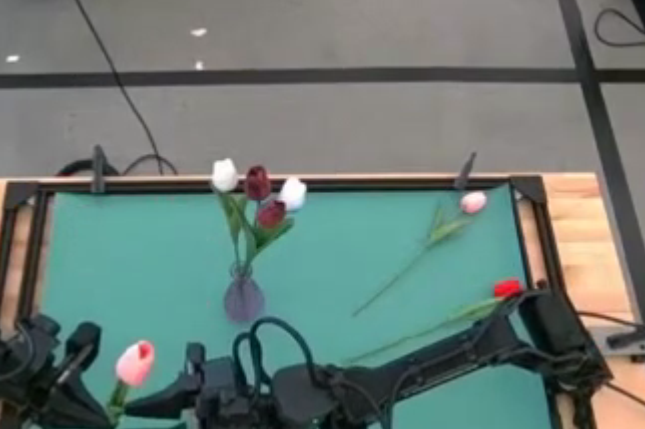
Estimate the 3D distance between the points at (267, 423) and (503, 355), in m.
0.255
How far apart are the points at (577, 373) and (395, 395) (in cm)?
35.4
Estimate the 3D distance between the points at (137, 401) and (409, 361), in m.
0.297
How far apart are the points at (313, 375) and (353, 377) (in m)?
0.096
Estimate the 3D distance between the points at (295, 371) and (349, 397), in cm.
10.7
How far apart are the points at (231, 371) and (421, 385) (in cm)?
20.8
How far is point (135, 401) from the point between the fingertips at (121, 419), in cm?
2.4
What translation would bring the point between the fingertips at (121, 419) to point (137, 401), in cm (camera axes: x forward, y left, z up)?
1.1, -1.5, 1.7
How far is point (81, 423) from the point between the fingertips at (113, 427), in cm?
3.4
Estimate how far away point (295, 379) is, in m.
0.624
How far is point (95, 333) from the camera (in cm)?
73.9
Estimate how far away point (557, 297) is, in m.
0.701
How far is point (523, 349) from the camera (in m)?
0.660
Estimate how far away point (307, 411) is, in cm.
61.0
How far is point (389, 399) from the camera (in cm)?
70.1
